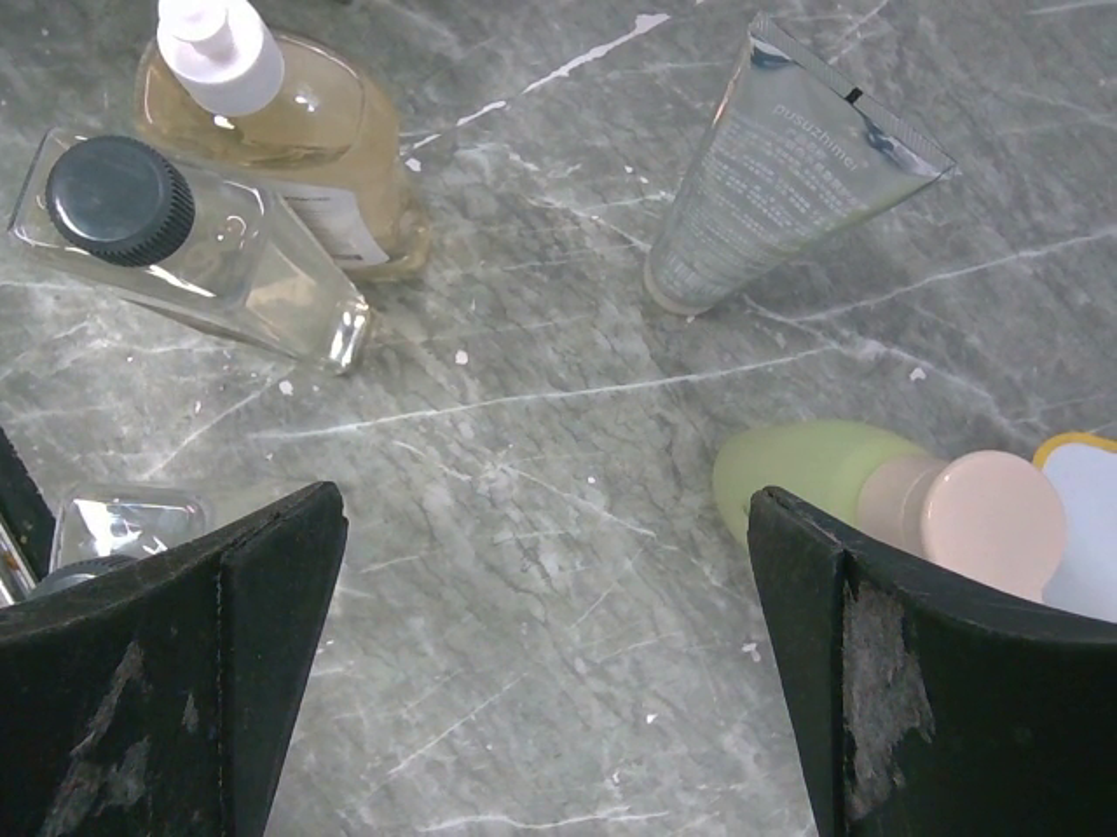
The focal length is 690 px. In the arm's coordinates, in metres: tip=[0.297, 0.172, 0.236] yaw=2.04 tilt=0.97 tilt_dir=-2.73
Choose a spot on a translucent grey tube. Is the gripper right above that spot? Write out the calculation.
Translucent grey tube: at (800, 157)
Where the gripper would land: (526, 478)
Error right in the picture ≈ 0.086 m
Error up in the picture ≈ 0.111 m
Picture right, in the arm's axes = (cos(yaw), sin(yaw)) = (cos(2.04), sin(2.04)) = (-0.452, 0.892)
Picture up, in the arm's axes = (-sin(yaw), cos(yaw)) = (-0.892, -0.452)
Move = error right × picture right + error up × picture up = 0.086 × (-0.452, 0.892) + 0.111 × (-0.892, -0.452) = (-0.138, 0.027) m
New position = tip + move = (0.297, 0.172) + (-0.138, 0.027) = (0.159, 0.199) m
Length of the move = √((-0.138)² + 0.027²) = 0.141 m
Lined up (within 0.02 m)? 0.141 ≥ 0.02, so no
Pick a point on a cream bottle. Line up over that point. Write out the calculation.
Cream bottle: at (983, 515)
Where the gripper would land: (526, 478)
Error right in the picture ≈ 0.136 m
Error up in the picture ≈ -0.008 m
Picture right, in the arm's axes = (cos(yaw), sin(yaw)) = (cos(2.04), sin(2.04)) = (-0.452, 0.892)
Picture up, in the arm's axes = (-sin(yaw), cos(yaw)) = (-0.892, -0.452)
Move = error right × picture right + error up × picture up = 0.136 × (-0.452, 0.892) + (-0.008) × (-0.892, -0.452) = (-0.054, 0.125) m
New position = tip + move = (0.297, 0.172) + (-0.054, 0.125) = (0.243, 0.297) m
Length of the move = √((-0.054)² + 0.125²) = 0.136 m
Lined up to begin with (within 0.02 m)? 0.136 ≥ 0.02, so no
